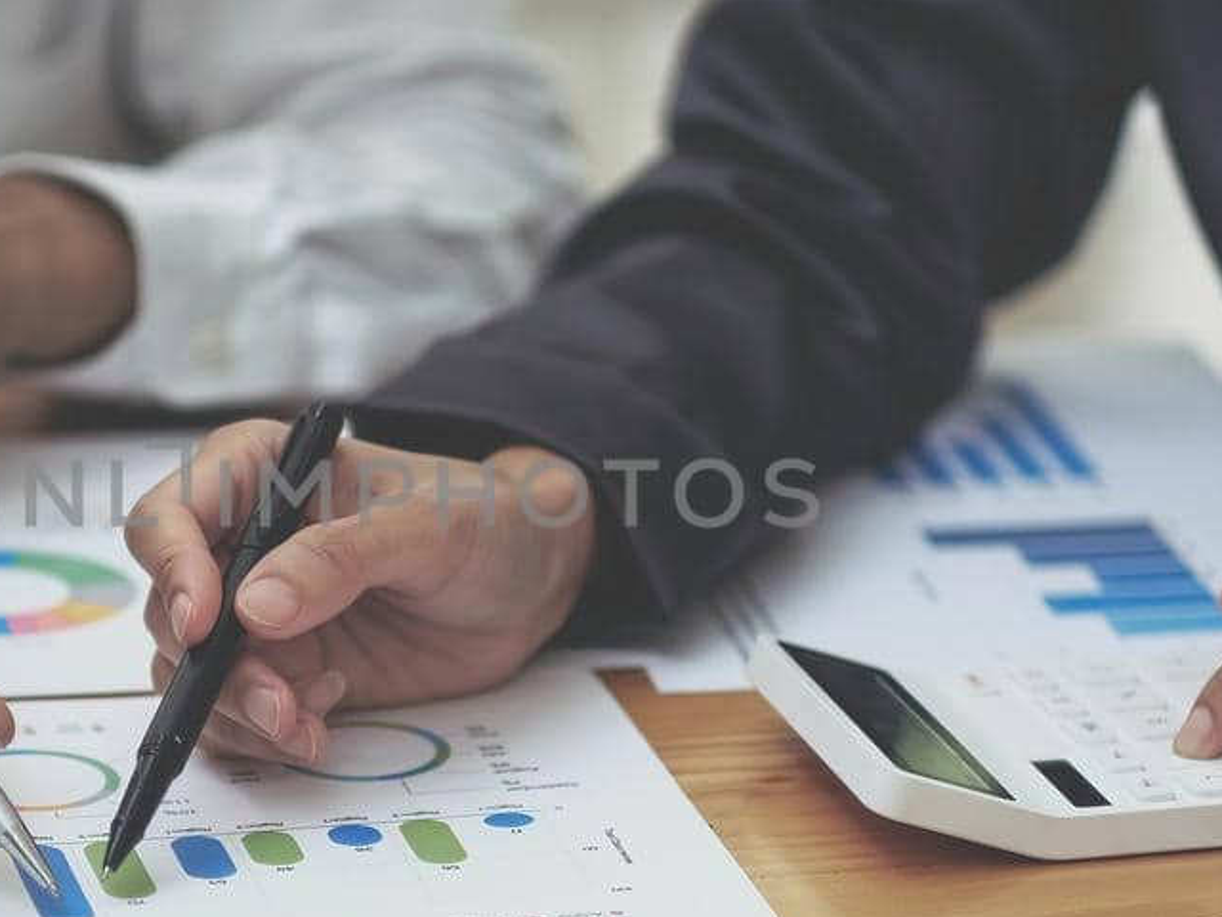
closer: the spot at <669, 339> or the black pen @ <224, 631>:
black pen @ <224, 631>
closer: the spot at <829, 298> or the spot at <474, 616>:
spot at <474, 616>
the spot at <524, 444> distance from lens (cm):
106
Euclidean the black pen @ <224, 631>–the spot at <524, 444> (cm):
16
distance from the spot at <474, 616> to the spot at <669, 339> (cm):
16
